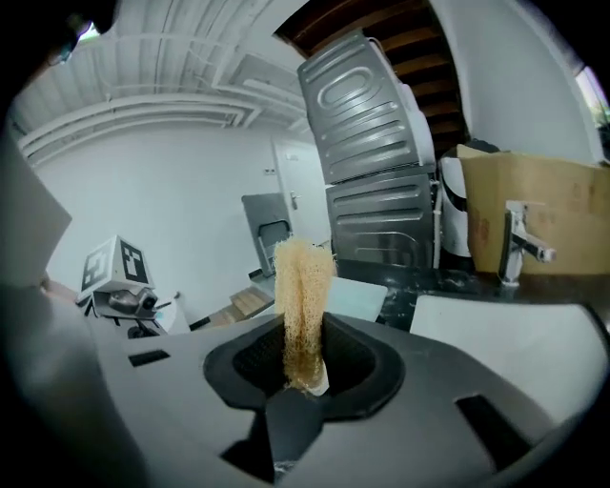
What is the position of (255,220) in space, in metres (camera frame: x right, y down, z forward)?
(-0.662, -0.282, 1.796)

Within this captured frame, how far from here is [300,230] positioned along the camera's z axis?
258.0 cm

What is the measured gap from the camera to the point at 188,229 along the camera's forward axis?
1385mm

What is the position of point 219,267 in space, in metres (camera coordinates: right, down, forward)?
(-1.099, 0.315, 1.638)

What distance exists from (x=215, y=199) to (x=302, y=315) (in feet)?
6.502

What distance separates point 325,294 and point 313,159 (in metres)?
3.258

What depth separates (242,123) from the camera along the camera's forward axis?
1.690 meters

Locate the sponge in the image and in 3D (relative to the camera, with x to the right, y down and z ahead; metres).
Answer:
(303, 306), at (-0.002, 0.046, 0.097)

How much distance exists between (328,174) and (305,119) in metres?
2.193

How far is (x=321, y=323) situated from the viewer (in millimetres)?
94

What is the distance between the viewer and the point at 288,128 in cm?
227.8

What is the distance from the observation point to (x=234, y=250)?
1.780 meters

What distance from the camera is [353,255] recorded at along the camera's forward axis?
0.778m

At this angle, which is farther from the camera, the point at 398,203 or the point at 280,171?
the point at 280,171

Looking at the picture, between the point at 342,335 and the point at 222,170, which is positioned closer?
the point at 342,335

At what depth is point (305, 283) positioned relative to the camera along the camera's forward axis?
0.100 metres

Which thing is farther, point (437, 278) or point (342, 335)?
point (437, 278)

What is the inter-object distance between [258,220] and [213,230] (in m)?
0.580
